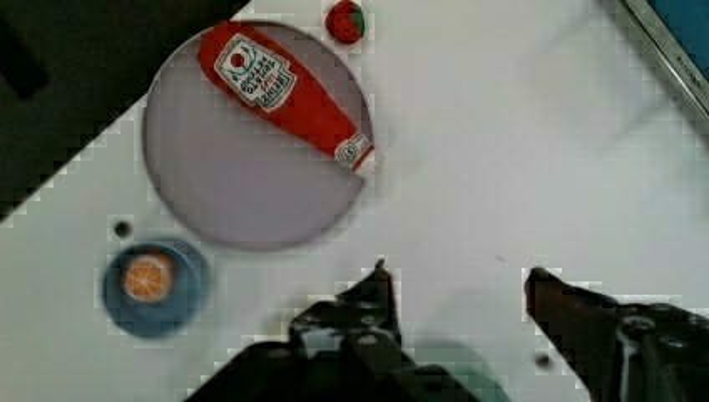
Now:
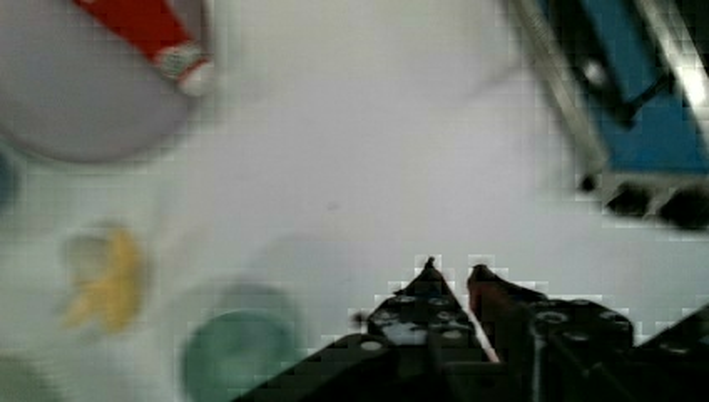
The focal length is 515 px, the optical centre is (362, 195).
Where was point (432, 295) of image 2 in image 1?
on the gripper
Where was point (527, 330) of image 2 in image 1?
on the gripper
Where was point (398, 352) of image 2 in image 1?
on the gripper
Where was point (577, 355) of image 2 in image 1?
on the gripper
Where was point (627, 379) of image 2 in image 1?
on the gripper
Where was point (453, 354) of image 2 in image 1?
on the gripper
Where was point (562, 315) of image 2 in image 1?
on the gripper
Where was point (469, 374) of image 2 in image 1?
on the gripper
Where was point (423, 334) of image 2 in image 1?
on the gripper
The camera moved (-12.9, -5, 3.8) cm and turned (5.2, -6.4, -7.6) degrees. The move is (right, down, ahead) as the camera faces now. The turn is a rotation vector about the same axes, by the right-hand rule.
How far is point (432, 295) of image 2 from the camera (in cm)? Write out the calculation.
Same point in image 1: it moves with the camera, so can't triangulate
Depth by eye: about 13.6 cm
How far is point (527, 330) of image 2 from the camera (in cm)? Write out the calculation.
Same point in image 1: it moves with the camera, so can't triangulate
Depth by eye: about 13.2 cm
